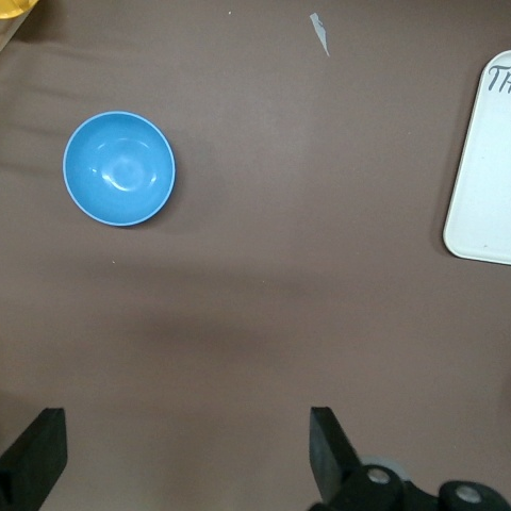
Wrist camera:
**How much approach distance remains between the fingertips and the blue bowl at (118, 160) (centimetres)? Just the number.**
38.0

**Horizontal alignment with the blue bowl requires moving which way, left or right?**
left

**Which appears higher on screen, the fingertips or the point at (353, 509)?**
the fingertips

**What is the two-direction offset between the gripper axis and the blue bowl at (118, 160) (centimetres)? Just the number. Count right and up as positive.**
(-11.5, 15.8)

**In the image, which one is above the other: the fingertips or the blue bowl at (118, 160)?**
the blue bowl at (118, 160)

